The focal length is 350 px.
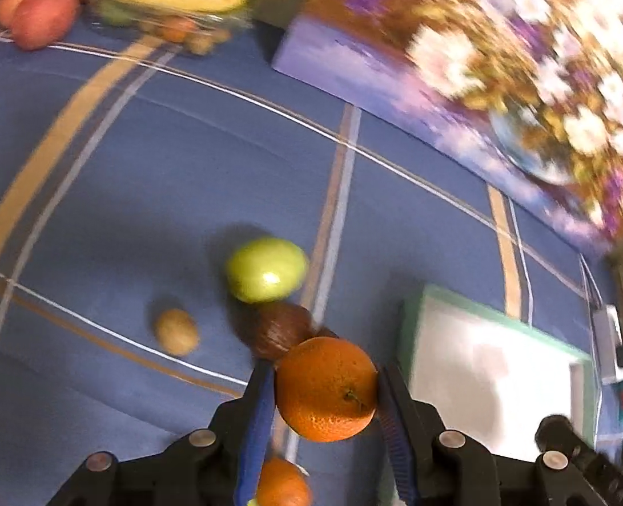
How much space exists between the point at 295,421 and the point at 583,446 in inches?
7.42

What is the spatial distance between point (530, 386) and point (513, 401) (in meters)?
0.036

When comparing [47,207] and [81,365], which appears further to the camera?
[47,207]

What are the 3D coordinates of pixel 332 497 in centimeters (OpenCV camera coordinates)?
(1.3, 15.6, 18.4)

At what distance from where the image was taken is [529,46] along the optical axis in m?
0.263

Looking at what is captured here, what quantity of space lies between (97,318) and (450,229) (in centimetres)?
30.7

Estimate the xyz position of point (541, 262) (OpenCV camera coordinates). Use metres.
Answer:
(0.295, 0.007, 0.383)

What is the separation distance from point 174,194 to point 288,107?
144mm

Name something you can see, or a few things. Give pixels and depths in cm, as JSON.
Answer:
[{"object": "green fruit", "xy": [265, 268], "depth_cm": 20.1}, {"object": "white tray", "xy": [487, 369], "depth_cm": 27.4}, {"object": "small brown kiwi", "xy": [177, 331], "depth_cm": 17.7}, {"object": "dark avocado", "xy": [280, 332], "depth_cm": 19.4}, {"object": "flower painting", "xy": [517, 49], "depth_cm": 26.9}]

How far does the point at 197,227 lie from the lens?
0.226 metres

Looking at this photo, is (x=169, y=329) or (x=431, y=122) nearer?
(x=169, y=329)

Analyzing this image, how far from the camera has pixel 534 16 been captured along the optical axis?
236 millimetres

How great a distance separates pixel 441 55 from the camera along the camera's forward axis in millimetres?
295

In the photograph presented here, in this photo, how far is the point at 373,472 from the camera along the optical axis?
0.201m

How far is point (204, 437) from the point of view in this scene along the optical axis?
0.244 ft

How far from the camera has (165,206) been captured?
0.730 ft

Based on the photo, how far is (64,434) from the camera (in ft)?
0.460

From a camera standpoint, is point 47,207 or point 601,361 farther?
point 601,361
